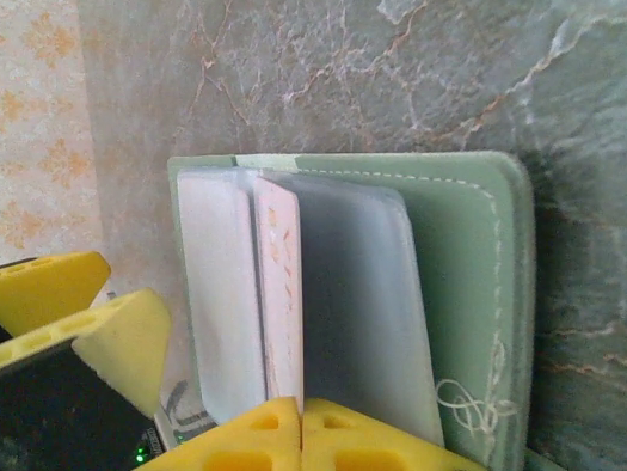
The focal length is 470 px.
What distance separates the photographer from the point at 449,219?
0.069m

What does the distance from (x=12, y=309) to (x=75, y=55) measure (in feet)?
1.405

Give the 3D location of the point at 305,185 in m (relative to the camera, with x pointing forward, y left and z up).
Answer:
(0.095, 0.002, 0.010)

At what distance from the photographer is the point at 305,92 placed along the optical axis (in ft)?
0.352

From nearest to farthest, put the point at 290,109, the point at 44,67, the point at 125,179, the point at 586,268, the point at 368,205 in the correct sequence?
the point at 586,268 < the point at 368,205 < the point at 290,109 < the point at 125,179 < the point at 44,67

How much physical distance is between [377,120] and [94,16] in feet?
1.327

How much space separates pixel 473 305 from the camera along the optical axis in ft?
0.218

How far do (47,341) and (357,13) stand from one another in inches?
4.95

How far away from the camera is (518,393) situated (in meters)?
0.062

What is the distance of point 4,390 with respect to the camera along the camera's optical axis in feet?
0.388

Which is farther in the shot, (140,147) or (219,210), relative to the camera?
(140,147)

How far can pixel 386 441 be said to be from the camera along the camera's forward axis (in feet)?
0.237

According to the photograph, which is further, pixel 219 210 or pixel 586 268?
pixel 219 210

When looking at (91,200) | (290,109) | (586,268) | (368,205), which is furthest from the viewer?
(91,200)

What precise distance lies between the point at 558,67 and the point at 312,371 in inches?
2.94

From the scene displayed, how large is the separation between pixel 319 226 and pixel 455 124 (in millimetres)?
33

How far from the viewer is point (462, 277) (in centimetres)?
6.8

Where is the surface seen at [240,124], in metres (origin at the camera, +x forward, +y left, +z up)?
(0.144, 0.022, 0.034)

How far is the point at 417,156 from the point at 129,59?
266mm

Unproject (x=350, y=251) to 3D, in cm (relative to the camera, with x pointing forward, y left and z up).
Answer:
(8.5, -0.7, -0.3)

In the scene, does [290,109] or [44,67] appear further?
[44,67]

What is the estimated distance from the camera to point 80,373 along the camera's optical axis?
130 mm

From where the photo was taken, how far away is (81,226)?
0.595 meters
